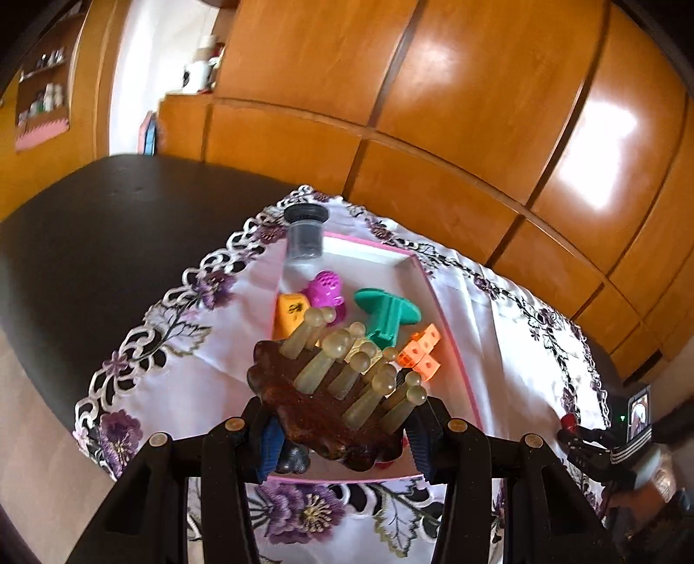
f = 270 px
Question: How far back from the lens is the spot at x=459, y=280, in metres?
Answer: 0.443

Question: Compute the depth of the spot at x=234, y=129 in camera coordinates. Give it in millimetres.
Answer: 486

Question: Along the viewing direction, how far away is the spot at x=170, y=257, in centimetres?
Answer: 28.1

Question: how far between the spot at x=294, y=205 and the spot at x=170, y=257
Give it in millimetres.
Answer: 172

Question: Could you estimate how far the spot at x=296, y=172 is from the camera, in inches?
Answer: 21.3

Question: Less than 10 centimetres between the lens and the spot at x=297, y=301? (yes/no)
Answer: no

